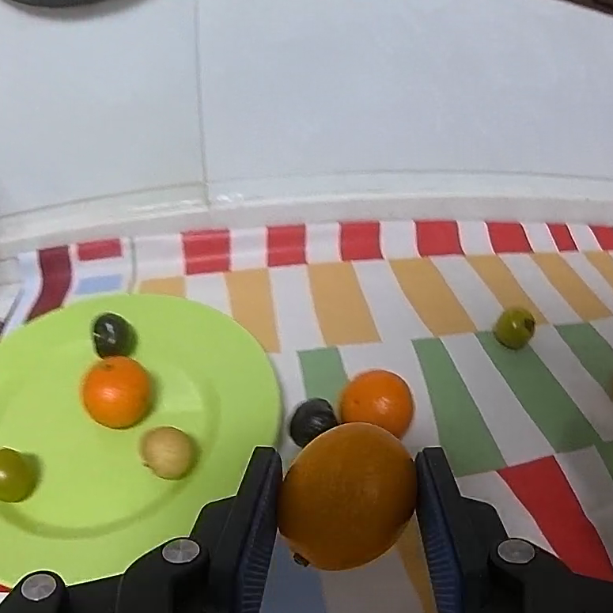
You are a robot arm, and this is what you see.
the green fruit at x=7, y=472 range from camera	0.194 m
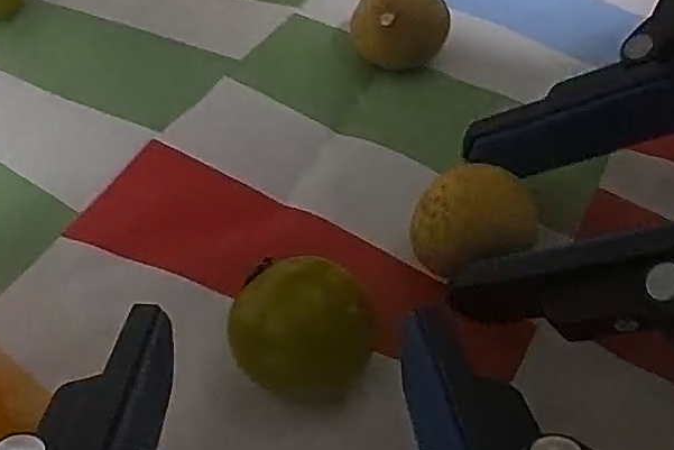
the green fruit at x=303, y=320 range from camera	0.123 m
